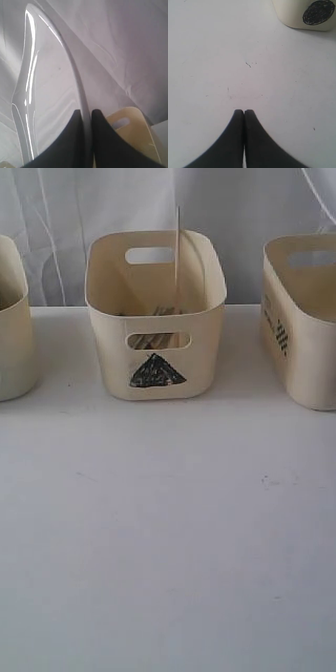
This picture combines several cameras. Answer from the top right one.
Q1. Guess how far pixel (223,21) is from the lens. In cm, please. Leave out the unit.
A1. 42.4

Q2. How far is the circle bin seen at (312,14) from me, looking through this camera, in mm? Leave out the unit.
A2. 432

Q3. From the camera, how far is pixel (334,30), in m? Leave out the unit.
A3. 0.489

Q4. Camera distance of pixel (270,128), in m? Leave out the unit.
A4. 0.266

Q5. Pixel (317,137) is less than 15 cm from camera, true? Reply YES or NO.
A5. NO

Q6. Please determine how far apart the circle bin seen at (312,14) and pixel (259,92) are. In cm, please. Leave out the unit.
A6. 26.2

